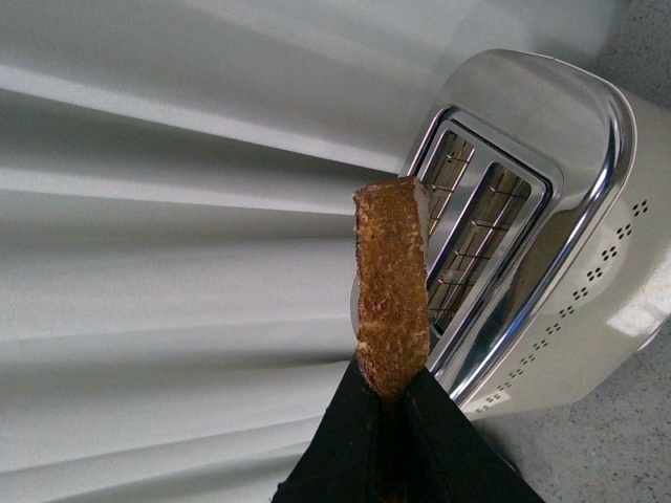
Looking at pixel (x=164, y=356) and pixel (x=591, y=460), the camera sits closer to pixel (x=591, y=460).
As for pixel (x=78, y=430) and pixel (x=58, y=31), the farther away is pixel (x=78, y=430).
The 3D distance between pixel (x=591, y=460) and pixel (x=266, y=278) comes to thirty-three centimetres.
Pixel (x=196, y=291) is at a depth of thirty-eight centimetres.
